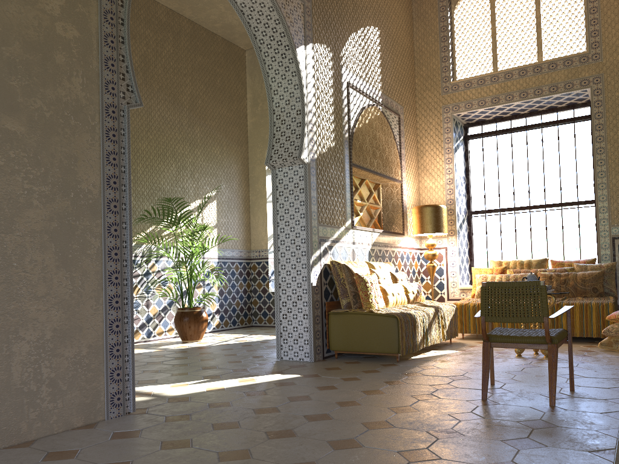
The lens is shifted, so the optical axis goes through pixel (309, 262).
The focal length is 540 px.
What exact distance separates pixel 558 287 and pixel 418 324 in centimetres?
359

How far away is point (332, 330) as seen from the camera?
28.0 feet

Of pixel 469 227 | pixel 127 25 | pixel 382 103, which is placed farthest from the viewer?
pixel 469 227

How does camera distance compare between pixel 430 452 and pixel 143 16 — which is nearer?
pixel 430 452

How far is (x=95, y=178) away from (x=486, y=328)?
7962mm

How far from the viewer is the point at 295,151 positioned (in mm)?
8360

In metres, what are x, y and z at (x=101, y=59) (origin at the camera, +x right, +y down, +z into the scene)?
(-2.03, -1.98, 5.24)

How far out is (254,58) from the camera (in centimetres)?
1531

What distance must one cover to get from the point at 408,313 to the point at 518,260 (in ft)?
13.8

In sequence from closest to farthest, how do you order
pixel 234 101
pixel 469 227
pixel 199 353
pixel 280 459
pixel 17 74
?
pixel 280 459 < pixel 17 74 < pixel 199 353 < pixel 469 227 < pixel 234 101

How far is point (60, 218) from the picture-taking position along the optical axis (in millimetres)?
4799

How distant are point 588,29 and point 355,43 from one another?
4.84 metres

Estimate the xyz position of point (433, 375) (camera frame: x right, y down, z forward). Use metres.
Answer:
(1.60, 1.46, 6.89)

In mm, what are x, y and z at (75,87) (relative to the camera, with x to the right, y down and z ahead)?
(-2179, -1624, 4992)

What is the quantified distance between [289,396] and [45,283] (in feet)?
9.08

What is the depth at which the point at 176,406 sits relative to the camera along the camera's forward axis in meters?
5.58

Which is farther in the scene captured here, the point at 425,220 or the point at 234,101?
the point at 234,101

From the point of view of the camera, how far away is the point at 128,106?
17.9 feet

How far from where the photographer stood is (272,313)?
14.9m

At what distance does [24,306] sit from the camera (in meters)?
4.49

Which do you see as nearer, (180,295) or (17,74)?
(17,74)

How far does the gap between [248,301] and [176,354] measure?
5.49 metres

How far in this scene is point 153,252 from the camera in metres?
12.2
